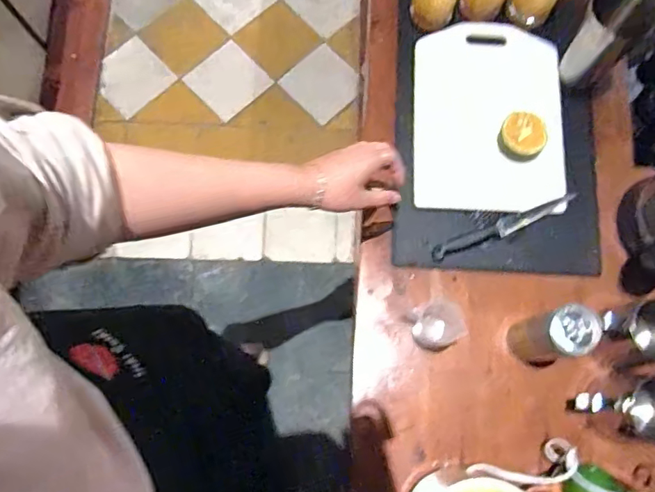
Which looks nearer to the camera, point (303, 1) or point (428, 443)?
point (428, 443)

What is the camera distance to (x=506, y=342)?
64.6 cm

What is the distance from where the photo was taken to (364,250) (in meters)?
0.691

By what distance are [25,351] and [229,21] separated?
1.475 metres

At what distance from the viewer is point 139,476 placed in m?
0.338

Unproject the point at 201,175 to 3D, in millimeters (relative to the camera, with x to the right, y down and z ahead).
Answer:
(-108, -60, 449)

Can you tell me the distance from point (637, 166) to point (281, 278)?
34.10 inches

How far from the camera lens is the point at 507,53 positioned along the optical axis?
2.437 ft

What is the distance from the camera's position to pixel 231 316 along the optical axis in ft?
4.264

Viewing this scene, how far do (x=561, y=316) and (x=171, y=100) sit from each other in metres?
1.263

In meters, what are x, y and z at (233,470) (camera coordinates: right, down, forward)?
(-0.225, 0.543, 1.191)

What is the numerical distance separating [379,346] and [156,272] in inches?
33.53

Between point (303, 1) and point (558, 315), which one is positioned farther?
point (303, 1)

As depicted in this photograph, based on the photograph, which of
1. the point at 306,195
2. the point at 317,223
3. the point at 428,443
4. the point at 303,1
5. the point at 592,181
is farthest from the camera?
the point at 303,1

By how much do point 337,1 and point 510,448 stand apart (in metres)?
1.357

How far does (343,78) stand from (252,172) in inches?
39.90

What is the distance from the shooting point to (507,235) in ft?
2.241

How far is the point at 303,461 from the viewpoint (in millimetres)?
1184

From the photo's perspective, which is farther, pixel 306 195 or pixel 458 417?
pixel 458 417

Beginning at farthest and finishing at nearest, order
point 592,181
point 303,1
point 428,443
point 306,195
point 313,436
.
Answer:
point 303,1
point 313,436
point 592,181
point 428,443
point 306,195

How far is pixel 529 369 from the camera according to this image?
63.7 cm

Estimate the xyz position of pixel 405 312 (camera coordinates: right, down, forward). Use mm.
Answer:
(106, 90, 665)

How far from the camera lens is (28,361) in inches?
9.64
